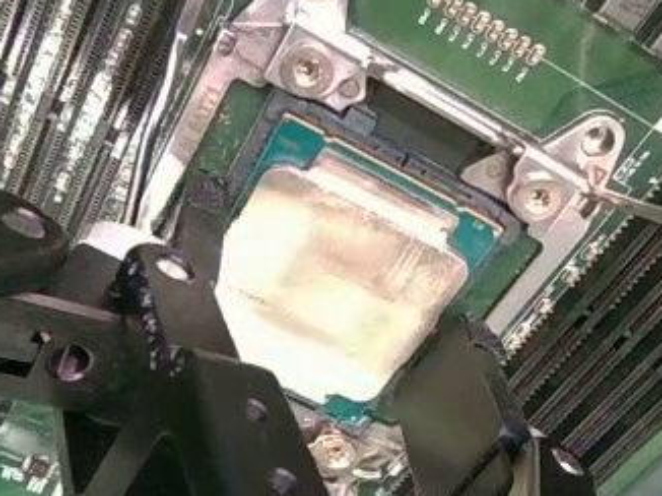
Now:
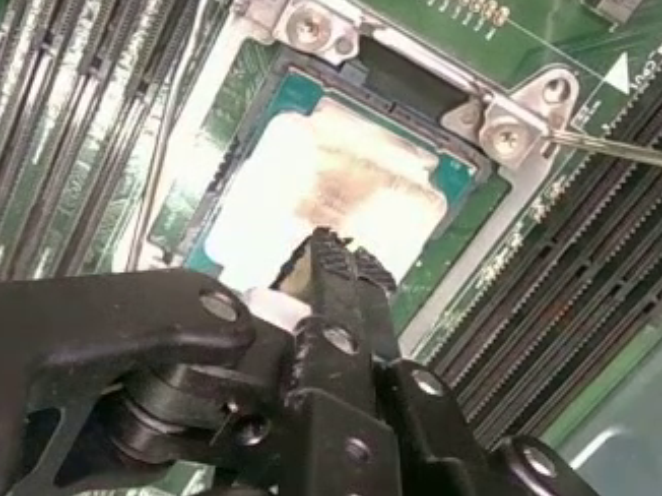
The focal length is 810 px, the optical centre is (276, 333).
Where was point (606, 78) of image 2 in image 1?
[656, 126]
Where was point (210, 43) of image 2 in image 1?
[190, 86]
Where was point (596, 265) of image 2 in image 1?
[637, 335]
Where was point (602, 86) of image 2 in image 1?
[651, 135]
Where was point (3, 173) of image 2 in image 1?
out of view
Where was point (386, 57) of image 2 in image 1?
[399, 103]
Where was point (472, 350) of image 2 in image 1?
hidden
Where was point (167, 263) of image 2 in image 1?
hidden
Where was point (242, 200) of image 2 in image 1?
[229, 267]
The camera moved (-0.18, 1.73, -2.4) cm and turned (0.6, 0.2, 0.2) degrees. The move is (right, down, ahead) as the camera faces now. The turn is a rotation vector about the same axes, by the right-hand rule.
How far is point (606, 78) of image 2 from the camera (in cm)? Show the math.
Same point in image 1: (656, 126)
Lens distortion: small
With the camera's turn undone = (656, 126) rotated by (-0.6, -0.2, -0.2) degrees = (651, 134)
Shift in y = 134 - 78 = 56 px
Pixels from centre = 134 - 333 = -199 px
Depth = (focal length * move down - pixels from centre * move ahead) / shift = (810 * 1.73 - (-199) * (-2.4)) / 56 = (1401.3 - 477.6) / 56 = 923.7 / 56 = 16.5 cm
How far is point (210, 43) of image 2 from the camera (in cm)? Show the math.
Same point in image 1: (190, 86)
Lens distortion: small
With the camera's turn undone = (190, 86) rotated by (-0.6, -0.2, -0.2) degrees = (187, 95)
Shift in y = 95 - 43 = 52 px
Pixels from centre = 95 - 333 = -238 px
Depth = (focal length * move down - pixels from centre * move ahead) / shift = (810 * 1.73 - (-238) * (-2.4)) / 52 = (1401.3 - 571.2) / 52 = 830.1 / 52 = 16.0 cm
